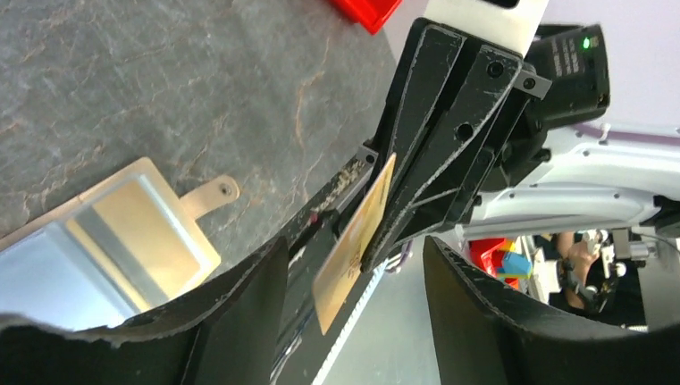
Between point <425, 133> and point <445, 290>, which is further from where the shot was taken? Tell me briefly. The more distant is point <425, 133>.
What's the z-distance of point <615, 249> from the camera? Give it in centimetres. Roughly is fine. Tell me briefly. 90 centimetres, roughly.
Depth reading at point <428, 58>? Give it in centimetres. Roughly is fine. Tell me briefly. About 19 centimetres.
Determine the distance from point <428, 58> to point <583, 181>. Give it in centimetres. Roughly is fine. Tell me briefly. ~26 centimetres
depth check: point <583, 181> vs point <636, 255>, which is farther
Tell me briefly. Point <636, 255>.
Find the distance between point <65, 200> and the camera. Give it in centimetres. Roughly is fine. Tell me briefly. It's about 25 centimetres away.
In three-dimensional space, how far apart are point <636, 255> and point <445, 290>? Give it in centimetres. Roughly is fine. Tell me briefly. 103 centimetres
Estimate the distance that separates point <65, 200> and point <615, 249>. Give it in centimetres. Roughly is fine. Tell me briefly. Around 107 centimetres.
